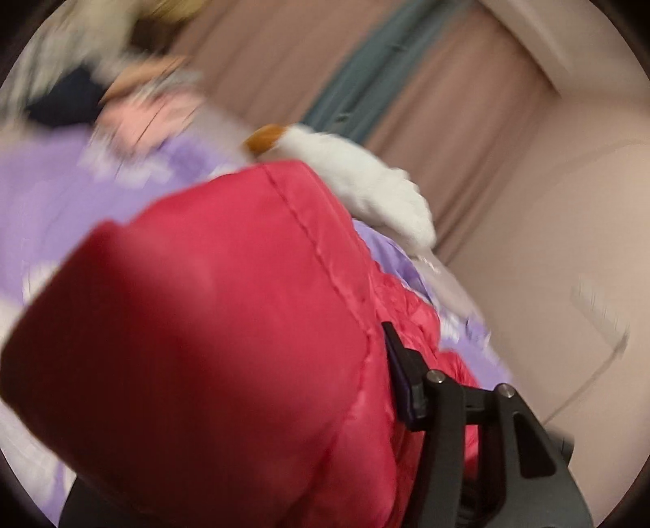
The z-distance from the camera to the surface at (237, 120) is 1.05 metres.
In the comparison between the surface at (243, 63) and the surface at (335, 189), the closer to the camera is the surface at (335, 189).
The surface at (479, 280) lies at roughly 1.34 metres from the camera.
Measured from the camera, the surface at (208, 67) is 0.93 metres away.
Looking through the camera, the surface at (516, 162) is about 1.25 metres away.
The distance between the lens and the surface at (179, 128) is 0.48 metres.
